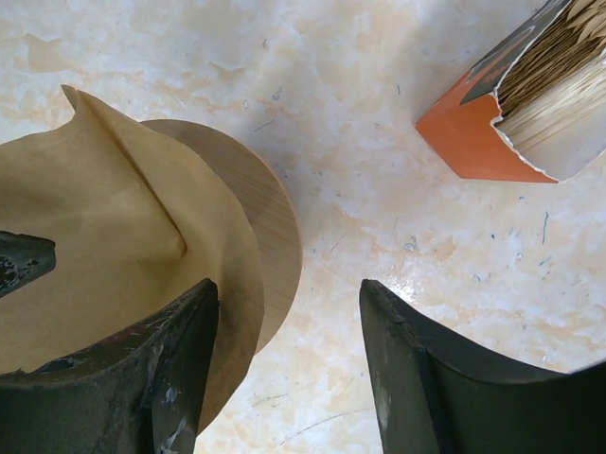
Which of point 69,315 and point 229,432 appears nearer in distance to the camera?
point 69,315

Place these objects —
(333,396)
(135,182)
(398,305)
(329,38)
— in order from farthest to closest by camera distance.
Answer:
1. (333,396)
2. (329,38)
3. (135,182)
4. (398,305)

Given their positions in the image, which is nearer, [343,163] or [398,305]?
[398,305]

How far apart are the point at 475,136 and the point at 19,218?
8.10 inches

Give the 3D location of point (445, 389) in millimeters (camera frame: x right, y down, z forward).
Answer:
(23, 27, 67)

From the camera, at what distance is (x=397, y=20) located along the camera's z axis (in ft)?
0.991

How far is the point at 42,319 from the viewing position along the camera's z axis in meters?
0.140

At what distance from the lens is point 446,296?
32.1cm

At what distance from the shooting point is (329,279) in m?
0.325

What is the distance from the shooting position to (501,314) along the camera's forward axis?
319 millimetres

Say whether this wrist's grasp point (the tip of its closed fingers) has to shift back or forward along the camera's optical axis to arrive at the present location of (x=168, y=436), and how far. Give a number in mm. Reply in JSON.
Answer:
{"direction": "back", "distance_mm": 59}

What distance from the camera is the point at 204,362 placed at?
12.4cm

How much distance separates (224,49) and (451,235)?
0.224 metres

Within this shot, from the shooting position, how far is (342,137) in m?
0.313

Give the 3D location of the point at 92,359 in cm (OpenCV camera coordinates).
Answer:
(-4.0, 2.5, 7.6)

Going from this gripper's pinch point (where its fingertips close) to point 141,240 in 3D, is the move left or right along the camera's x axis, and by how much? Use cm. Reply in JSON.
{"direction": "left", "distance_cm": 5.8}

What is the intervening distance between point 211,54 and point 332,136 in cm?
11.3

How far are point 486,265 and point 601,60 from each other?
0.163 meters

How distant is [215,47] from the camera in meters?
0.313

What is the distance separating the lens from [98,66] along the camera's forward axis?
0.320 metres

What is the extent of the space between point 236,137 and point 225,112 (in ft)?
0.069

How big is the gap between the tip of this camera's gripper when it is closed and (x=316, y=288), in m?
0.181

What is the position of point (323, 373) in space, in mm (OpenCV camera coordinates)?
(17, 120, 334)

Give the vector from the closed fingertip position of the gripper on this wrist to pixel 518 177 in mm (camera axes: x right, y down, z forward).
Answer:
(116, -47, 63)

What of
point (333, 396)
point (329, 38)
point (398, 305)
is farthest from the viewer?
point (333, 396)

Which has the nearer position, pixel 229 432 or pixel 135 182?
pixel 135 182
